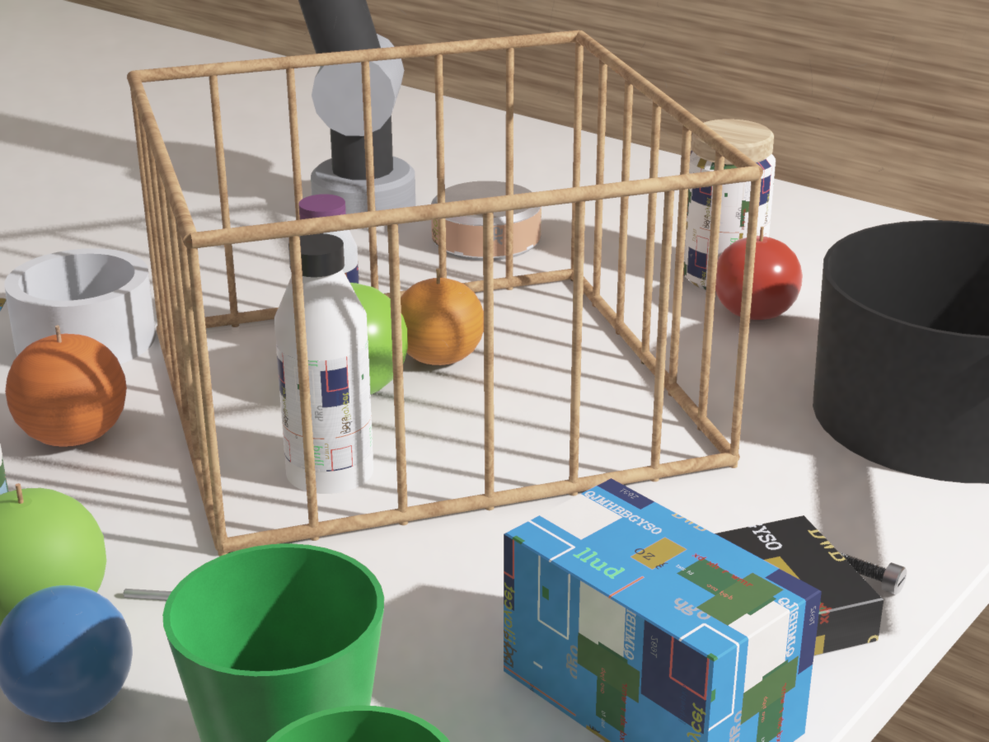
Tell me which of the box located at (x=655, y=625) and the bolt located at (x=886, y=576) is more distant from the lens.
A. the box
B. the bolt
B.
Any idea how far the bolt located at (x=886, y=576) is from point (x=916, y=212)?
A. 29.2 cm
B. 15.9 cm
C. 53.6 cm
C.
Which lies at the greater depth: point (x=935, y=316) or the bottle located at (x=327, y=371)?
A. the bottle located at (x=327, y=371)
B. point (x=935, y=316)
B.
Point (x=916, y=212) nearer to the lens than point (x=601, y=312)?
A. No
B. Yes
A.
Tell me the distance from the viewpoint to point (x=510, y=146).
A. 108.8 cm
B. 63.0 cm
A.
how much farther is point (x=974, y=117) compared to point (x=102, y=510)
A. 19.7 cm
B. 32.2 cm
B.
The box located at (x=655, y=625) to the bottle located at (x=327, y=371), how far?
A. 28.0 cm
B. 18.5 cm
A.
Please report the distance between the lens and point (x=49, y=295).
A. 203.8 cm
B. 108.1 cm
B.
